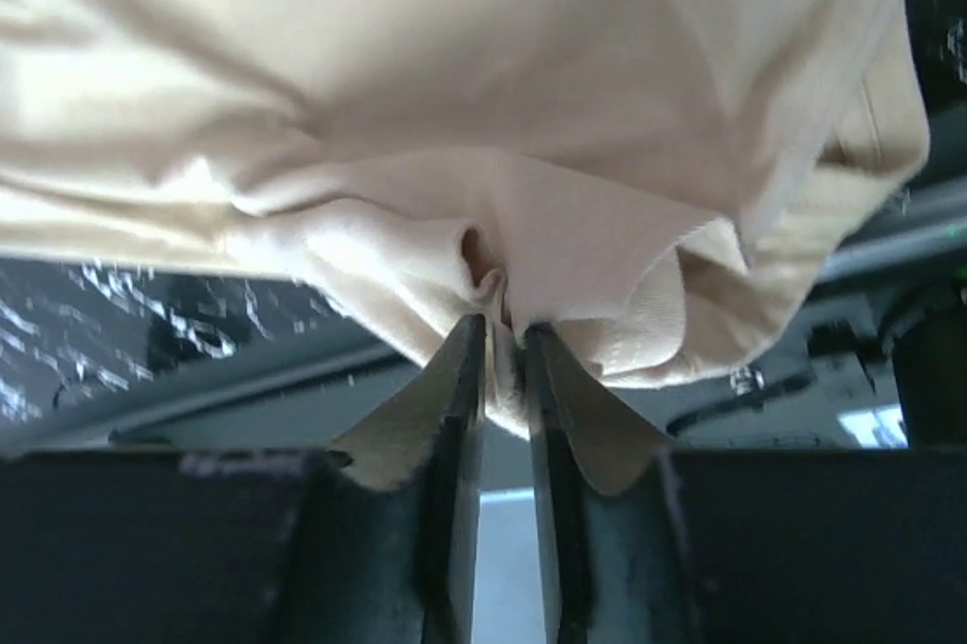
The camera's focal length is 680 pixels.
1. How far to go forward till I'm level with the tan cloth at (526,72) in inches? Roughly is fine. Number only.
4
